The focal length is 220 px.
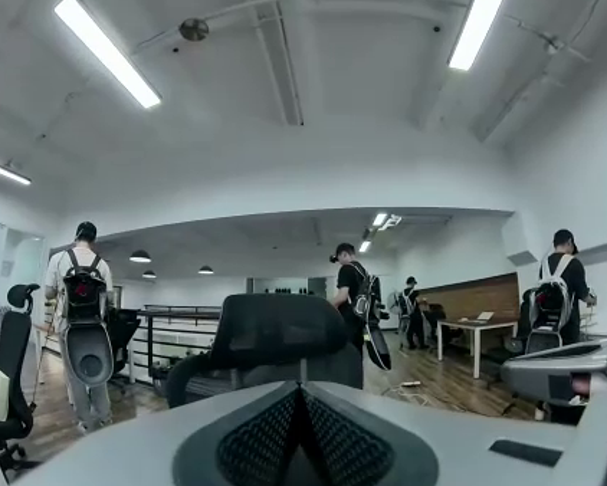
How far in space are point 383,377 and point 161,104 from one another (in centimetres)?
487.9

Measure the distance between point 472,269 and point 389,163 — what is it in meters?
2.600

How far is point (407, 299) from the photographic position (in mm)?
4701

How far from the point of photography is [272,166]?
266.2 centimetres

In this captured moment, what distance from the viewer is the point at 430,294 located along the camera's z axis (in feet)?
16.015

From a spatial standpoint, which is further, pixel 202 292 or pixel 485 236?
pixel 202 292

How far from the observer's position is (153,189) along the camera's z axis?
2849mm

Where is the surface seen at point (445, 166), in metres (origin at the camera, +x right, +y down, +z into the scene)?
(1.734, -0.996, 2.393)

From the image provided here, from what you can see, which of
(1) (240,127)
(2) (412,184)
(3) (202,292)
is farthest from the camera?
(3) (202,292)

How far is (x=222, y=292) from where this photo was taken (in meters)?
4.109

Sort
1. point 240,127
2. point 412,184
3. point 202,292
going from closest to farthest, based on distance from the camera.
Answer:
point 412,184 < point 240,127 < point 202,292

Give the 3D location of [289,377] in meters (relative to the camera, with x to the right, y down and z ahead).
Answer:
(-0.034, 0.328, 0.466)

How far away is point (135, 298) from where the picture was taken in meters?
4.220

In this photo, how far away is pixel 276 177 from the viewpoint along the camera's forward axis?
8.558ft

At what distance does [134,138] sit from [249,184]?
2.211 metres

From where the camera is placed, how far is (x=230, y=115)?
8.949ft

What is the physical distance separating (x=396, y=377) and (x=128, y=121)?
5377mm

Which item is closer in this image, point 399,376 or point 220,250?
point 399,376

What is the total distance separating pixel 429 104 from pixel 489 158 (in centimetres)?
112.3

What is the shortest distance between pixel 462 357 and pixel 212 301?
4.947m

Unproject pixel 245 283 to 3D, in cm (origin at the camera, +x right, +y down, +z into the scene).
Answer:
(-115.3, 79.6, 413.5)

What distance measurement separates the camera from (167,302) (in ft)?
13.525

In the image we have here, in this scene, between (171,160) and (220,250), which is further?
(220,250)
